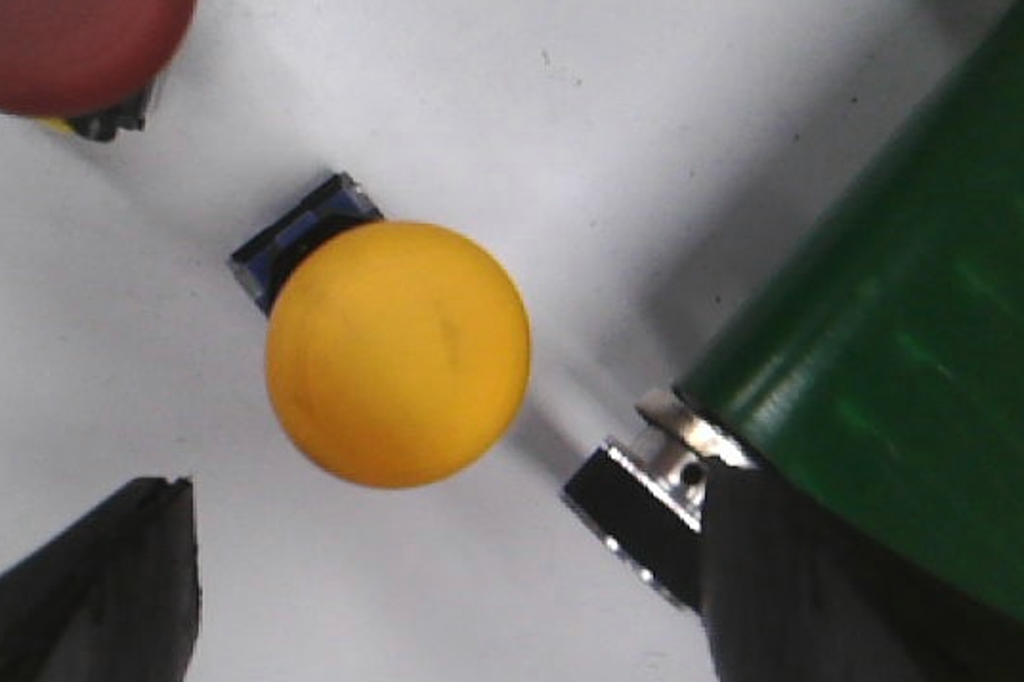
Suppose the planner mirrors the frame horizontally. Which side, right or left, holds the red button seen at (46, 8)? right
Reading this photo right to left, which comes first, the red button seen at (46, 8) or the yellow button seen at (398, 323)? the yellow button
